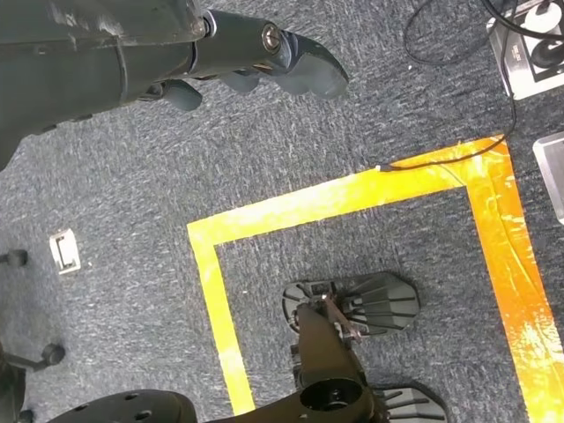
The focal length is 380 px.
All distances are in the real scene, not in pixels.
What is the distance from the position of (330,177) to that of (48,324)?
0.99 meters

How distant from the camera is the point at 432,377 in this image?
23.55 inches

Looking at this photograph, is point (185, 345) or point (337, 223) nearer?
point (337, 223)

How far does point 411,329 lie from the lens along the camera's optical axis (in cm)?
60.4

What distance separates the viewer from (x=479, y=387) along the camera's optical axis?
57.0cm

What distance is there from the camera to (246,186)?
0.72m

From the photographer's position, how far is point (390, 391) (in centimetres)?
60.8

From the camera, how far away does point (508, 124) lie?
0.52m

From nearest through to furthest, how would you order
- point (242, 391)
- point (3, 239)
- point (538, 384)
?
point (538, 384), point (242, 391), point (3, 239)

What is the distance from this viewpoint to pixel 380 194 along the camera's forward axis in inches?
23.80

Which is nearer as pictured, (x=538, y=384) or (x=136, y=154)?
(x=538, y=384)

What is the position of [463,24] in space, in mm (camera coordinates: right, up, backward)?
(247, 256, -536)

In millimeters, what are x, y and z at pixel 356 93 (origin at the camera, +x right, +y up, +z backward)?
(116, 185, -607)

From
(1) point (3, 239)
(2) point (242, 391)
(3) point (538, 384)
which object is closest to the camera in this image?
(3) point (538, 384)

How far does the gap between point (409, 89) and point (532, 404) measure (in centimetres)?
46.7

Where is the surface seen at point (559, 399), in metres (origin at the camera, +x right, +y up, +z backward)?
(0.362, -0.247, -0.530)

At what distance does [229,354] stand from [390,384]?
323 mm

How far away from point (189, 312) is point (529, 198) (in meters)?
0.65

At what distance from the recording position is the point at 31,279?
3.622ft

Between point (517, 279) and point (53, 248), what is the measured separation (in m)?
1.09

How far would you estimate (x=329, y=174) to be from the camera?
640 mm

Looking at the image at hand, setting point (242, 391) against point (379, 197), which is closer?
point (379, 197)

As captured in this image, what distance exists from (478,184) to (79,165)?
891 millimetres
